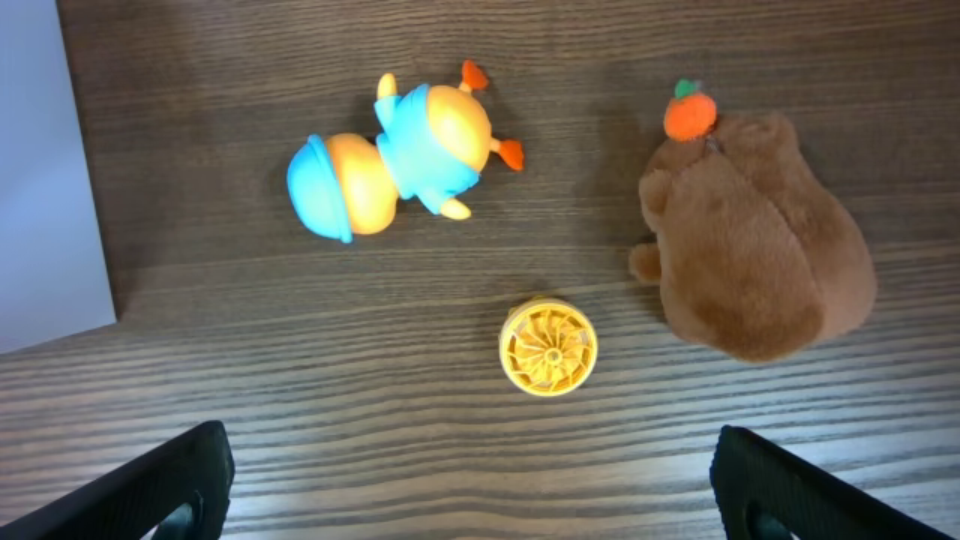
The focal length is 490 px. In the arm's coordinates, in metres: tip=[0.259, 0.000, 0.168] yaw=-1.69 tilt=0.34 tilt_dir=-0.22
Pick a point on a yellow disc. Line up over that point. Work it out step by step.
Yellow disc: pixel (548, 336)
Spot straight below the gripper: (466, 303)
Offset right in the image ≈ 0.042 m
Offset up in the image ≈ -0.013 m
Image right, in the arm's axes = (cos(yaw), sin(yaw)) = (cos(-1.69), sin(-1.69)) = (-0.119, -0.993)
Image up, in the arm's axes = (-sin(yaw), cos(yaw)) = (0.993, -0.119)
Move = offset right × image right + offset up × image up = 0.042 × (-0.119, -0.993) + (-0.013) × (0.993, -0.119) = (-0.018, -0.040) m
Goal = tip + move = (0.259, 0.000) + (-0.018, -0.040) = (0.241, -0.040) m
Distance to move = √((-0.018)² + (-0.040)²) = 0.044 m
Lined up to begin with (within 0.02 m)? 0.044 ≥ 0.02, so no
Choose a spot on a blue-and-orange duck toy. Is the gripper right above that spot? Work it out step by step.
Blue-and-orange duck toy: pixel (351, 177)
Spot straight below the gripper: (466, 303)
Offset right in the image ≈ -0.054 m
Offset up in the image ≈ 0.066 m
Image right, in the arm's axes = (cos(yaw), sin(yaw)) = (cos(-1.69), sin(-1.69)) = (-0.119, -0.993)
Image up, in the arm's axes = (-sin(yaw), cos(yaw)) = (0.993, -0.119)
Move = offset right × image right + offset up × image up = -0.054 × (-0.119, -0.993) + 0.066 × (0.993, -0.119) = (0.072, 0.046) m
Goal = tip + move = (0.259, 0.000) + (0.072, 0.046) = (0.331, 0.046) m
Distance to move = √(0.072² + 0.046²) = 0.085 m
Lined up (within 0.02 m)? 0.085 ≥ 0.02, so no
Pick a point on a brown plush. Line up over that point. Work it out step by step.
Brown plush: pixel (758, 263)
Spot straight below the gripper: (466, 303)
Offset right in the image ≈ 0.113 m
Offset up in the image ≈ 0.030 m
Image right, in the arm's axes = (cos(yaw), sin(yaw)) = (cos(-1.69), sin(-1.69)) = (-0.119, -0.993)
Image up, in the arm's axes = (-sin(yaw), cos(yaw)) = (0.993, -0.119)
Move = offset right × image right + offset up × image up = 0.113 × (-0.119, -0.993) + 0.030 × (0.993, -0.119) = (0.016, -0.116) m
Goal = tip + move = (0.259, 0.000) + (0.016, -0.116) = (0.275, -0.116) m
Distance to move = √(0.016² + (-0.116)²) = 0.117 m
Lined up to begin with (within 0.02 m)? 0.117 ≥ 0.02, so no
